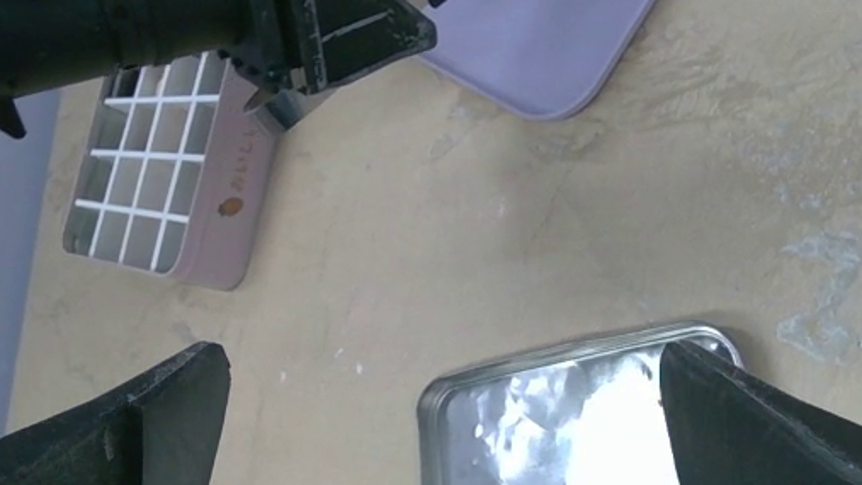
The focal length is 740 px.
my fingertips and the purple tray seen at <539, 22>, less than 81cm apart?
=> yep
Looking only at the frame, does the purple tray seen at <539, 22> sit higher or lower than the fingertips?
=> higher
